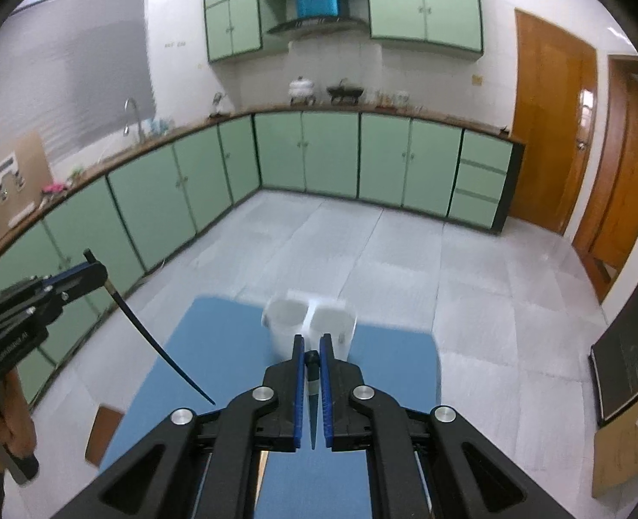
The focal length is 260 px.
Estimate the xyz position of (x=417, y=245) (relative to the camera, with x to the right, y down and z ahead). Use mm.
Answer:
(653, -100, 1660)

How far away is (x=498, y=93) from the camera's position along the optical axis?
4.843 ft

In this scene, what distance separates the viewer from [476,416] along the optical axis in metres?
0.765

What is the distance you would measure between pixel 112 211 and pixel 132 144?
2.607 ft

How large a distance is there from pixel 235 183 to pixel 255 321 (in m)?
1.749

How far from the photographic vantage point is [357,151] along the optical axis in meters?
1.863

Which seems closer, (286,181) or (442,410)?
(442,410)

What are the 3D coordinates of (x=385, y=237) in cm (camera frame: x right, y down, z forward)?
(44.7, -15.0, 173.1)

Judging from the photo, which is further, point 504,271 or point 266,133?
point 266,133

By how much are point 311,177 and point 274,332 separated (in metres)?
1.917

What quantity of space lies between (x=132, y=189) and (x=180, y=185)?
370 mm

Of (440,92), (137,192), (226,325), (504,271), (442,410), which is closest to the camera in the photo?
(442,410)

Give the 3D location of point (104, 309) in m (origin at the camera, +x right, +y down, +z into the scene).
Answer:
(-1.262, 0.274, 1.149)

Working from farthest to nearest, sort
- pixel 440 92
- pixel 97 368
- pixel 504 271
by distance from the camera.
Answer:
pixel 440 92 > pixel 504 271 > pixel 97 368

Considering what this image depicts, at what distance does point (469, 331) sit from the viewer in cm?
109.9

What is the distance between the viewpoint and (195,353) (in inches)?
19.59

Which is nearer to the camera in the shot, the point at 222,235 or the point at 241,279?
the point at 241,279

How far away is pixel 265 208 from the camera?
2.124 m

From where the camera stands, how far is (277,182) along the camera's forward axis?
7.620 feet

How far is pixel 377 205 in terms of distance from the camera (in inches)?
82.98

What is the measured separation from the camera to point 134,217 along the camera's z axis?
49.66 inches

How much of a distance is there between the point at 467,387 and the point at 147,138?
2.513m

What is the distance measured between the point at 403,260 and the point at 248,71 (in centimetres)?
246.3
